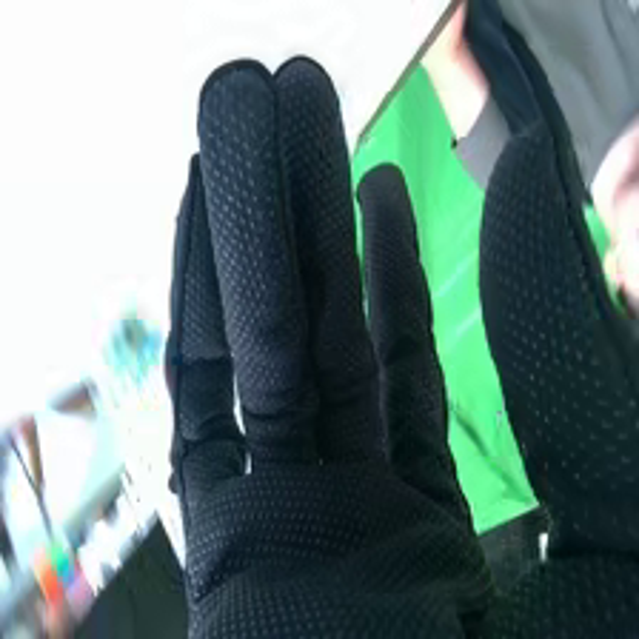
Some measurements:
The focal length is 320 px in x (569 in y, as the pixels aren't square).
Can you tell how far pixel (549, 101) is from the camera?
68.5cm.
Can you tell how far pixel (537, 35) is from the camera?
67.8cm.
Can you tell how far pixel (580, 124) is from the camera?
68.9cm.
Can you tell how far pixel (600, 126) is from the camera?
67.9cm.
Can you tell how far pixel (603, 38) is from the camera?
64.2cm.
